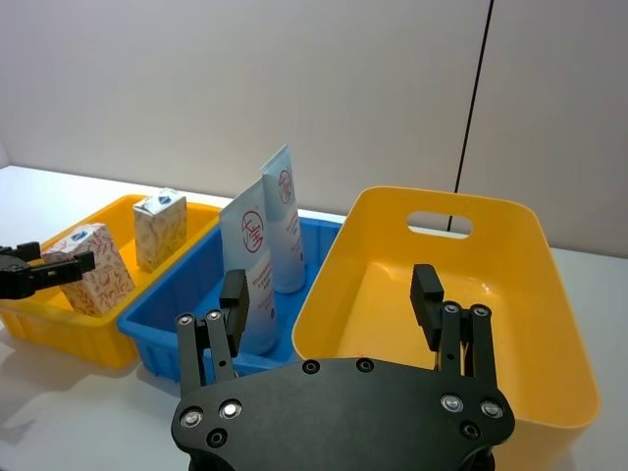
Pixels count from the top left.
Between point column 395, row 237 and point column 478, row 354, which is at greater depth?
Point column 395, row 237.
Between point column 107, row 432 and point column 472, row 280, which is at greater depth?
Point column 472, row 280.
Between point column 106, row 380 and point column 472, row 279, which is at greater depth?
Point column 472, row 279.
Give the depth of point column 53, row 422 relative to the camera. Write numbers in words.
Thirty-three centimetres.
Give an estimate of the distance between point column 472, row 280 and point column 395, row 237. Write numbers in words.
Ten centimetres.
I want to know how far point column 106, row 380 is from point column 53, row 422. Write numbers in words.
Five centimetres.
